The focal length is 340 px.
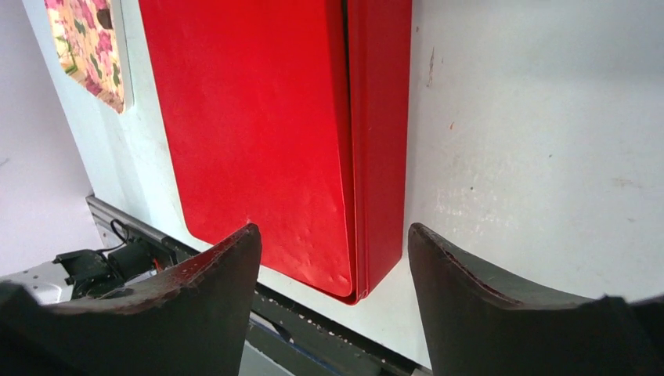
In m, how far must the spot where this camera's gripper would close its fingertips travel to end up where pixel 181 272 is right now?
0.07

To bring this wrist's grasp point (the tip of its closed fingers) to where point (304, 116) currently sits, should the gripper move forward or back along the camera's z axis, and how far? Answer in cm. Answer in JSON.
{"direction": "forward", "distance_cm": 5.1}

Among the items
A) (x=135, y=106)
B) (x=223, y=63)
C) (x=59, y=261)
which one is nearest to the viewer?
(x=223, y=63)

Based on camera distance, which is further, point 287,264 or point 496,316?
point 287,264

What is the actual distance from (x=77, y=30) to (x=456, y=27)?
57.4 centimetres

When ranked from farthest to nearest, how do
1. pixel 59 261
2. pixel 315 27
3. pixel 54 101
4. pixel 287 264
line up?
pixel 54 101
pixel 59 261
pixel 287 264
pixel 315 27

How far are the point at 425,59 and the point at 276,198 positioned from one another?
13.9cm

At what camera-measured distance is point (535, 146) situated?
0.641 ft

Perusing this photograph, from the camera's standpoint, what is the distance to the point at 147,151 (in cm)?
51.5

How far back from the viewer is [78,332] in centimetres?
4.7

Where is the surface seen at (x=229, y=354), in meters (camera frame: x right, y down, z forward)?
(-0.033, 0.052, 0.106)

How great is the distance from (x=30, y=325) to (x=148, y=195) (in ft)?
1.97

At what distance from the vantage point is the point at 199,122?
0.27m

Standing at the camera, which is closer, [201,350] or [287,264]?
[201,350]

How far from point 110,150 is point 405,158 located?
0.58 meters

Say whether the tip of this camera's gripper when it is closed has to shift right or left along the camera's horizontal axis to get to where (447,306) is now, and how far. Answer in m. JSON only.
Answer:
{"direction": "right", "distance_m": 0.033}

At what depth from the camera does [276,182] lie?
0.24 metres

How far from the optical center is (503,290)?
0.246 feet

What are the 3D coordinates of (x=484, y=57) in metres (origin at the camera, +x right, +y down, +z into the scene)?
(0.087, -0.076, 0.195)

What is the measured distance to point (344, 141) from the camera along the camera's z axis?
0.634 ft

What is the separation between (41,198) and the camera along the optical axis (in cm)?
74.5

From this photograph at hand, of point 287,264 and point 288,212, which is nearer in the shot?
point 288,212

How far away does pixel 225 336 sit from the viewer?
10.2 centimetres

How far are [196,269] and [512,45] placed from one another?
0.634 feet

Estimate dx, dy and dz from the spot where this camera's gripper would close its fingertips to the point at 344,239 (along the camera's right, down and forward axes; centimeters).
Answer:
(0.7, 1.5, 7.0)

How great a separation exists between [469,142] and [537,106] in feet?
0.14

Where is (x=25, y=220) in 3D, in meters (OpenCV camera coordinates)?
(-0.679, 0.070, 0.731)
